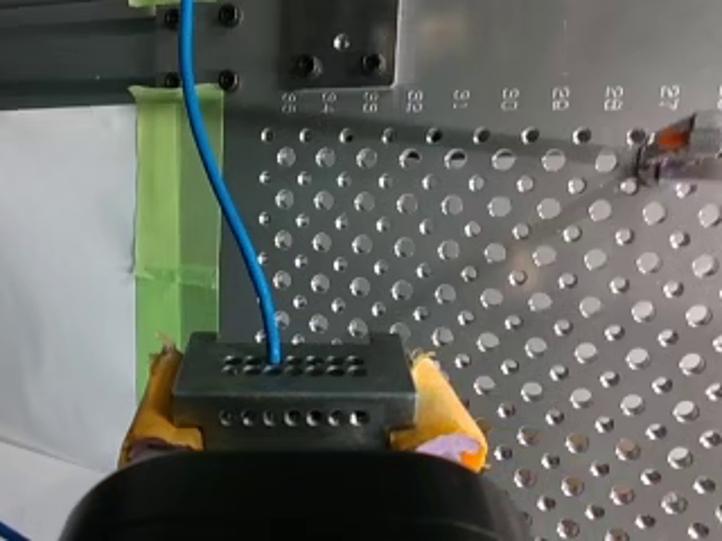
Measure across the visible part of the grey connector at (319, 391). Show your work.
Actual size ≈ 4.0 cm
Edge pixels: (174, 390), (413, 393)
Apparent size = sqrt((413 - 174)^2 + (393 - 390)^2) = 239 px
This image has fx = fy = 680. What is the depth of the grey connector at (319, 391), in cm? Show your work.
Distance from the camera = focal length * actual size / apparent size = 680 * 4.0 / 239 = 11.4 cm
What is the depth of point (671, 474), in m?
0.29
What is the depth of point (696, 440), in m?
0.28
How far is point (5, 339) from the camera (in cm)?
41.5
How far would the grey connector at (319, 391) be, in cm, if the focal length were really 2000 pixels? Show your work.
Distance from the camera = focal length * actual size / apparent size = 2000 * 4.0 / 239 = 33.5 cm
